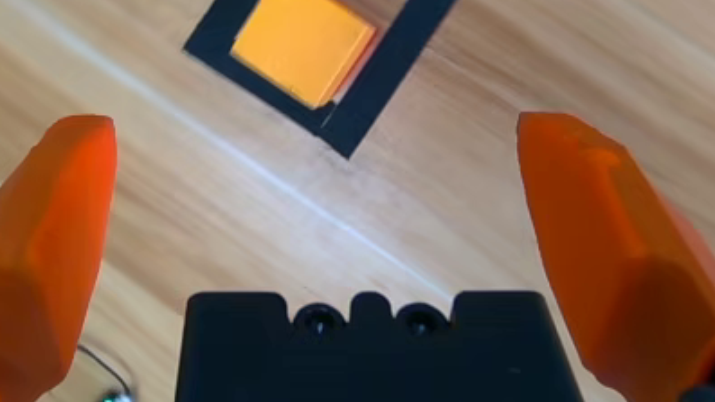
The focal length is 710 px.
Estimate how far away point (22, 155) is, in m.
0.38
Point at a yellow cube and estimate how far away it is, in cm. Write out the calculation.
Position in the image: (303, 40)
Edge pixels: (254, 7), (350, 71)
Apparent size = sqrt((350 - 254)^2 + (71 - 7)^2) = 115 px
Real size: about 4.5 cm
Distance = focal length * real size / apparent size = 710 * 4.5 / 115 = 27.8 cm
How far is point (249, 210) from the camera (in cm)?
36.2
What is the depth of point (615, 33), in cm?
32.5
